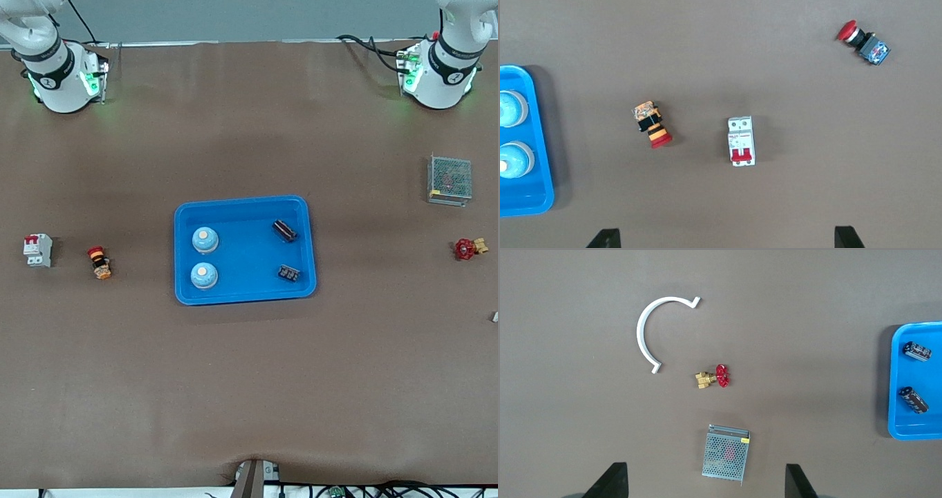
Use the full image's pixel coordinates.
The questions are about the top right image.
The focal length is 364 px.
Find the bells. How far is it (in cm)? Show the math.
Position in the image: (506, 108)
Edge pixels: (506, 90), (506, 127)
Size in pixels = 127 - 90 = 37 px
True size ≈ 6.3 cm
Distance from the camera = focal length * true size / size in pixels = 364 * 6.3 / 37 = 62.0 cm
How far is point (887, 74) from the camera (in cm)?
59.9
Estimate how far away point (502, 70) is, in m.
0.594
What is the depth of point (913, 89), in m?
0.601
